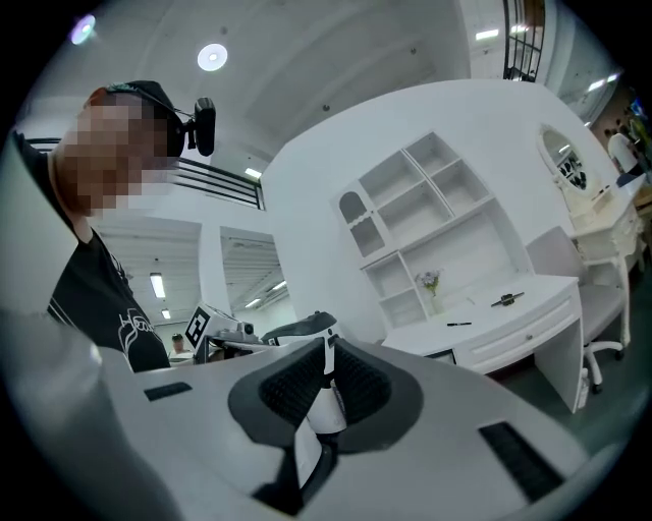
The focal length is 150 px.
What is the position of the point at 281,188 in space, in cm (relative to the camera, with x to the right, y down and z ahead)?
(-72.6, -116.7, 218.3)

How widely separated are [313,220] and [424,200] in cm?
117.8

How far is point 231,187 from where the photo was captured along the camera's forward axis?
2.238 meters

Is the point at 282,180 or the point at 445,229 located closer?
the point at 445,229

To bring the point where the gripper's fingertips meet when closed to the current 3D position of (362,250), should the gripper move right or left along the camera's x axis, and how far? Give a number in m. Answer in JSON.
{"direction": "right", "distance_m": 0.255}

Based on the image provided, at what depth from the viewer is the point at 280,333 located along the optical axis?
3.511 ft

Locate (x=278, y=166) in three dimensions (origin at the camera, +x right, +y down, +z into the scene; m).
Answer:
(-0.853, -1.671, 2.295)

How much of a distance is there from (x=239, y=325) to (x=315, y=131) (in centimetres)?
258.3

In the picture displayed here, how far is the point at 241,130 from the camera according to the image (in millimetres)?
2574

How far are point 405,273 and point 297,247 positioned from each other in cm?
129.1

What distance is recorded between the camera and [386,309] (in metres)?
1.086

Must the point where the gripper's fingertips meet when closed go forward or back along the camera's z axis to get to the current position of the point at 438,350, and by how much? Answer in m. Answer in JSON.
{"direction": "forward", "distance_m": 0.393}

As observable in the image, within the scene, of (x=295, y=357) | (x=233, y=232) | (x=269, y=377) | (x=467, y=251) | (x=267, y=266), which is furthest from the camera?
(x=267, y=266)

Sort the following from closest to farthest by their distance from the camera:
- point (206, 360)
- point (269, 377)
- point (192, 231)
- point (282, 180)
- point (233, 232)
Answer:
point (269, 377), point (206, 360), point (192, 231), point (233, 232), point (282, 180)

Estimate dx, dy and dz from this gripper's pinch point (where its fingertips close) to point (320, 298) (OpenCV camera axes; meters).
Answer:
(-0.082, 0.338, 1.560)

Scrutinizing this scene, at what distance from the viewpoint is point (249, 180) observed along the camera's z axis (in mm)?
2541

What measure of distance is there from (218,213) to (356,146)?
1.852 m

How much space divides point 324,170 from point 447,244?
1.537 metres

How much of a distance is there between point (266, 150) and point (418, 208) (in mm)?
4050

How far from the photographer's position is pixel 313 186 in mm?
1776

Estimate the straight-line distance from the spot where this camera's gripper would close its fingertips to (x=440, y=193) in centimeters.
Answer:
111.9

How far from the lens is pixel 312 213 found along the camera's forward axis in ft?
5.817

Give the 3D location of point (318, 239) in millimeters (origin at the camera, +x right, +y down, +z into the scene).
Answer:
(-113, -271, 1706)

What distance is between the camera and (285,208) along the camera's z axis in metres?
2.091

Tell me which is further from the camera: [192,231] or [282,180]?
[282,180]

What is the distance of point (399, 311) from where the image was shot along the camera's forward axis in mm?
1157

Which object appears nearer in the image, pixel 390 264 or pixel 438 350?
pixel 438 350
